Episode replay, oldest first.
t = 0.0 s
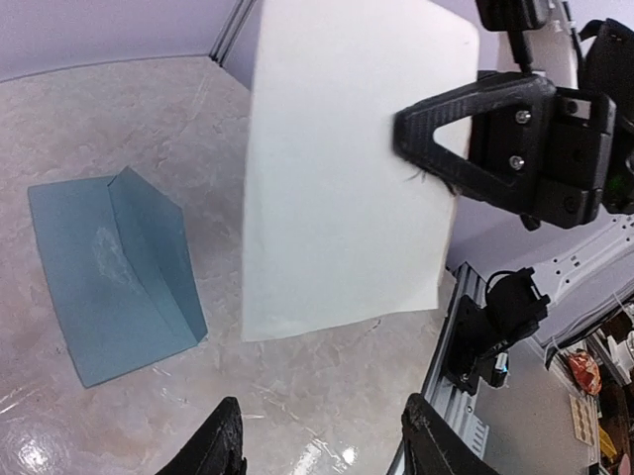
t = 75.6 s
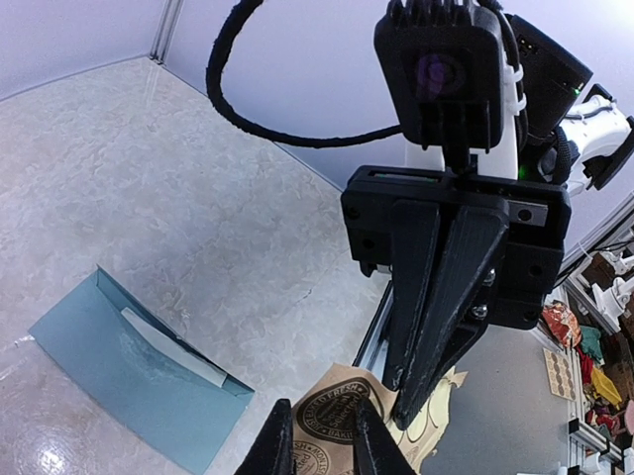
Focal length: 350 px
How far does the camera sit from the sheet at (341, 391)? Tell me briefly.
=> Depth: 92 mm.
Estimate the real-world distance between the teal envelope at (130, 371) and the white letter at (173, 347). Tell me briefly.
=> About 55 mm apart.
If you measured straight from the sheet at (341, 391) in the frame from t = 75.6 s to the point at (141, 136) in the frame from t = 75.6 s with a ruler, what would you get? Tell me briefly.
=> Close to 540 mm.
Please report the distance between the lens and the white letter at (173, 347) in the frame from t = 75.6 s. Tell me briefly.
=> 329 mm from the camera.
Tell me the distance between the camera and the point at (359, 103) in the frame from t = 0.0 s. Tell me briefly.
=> It's about 104 mm away.
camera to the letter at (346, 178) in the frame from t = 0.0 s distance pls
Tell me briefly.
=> Maybe 111 mm.
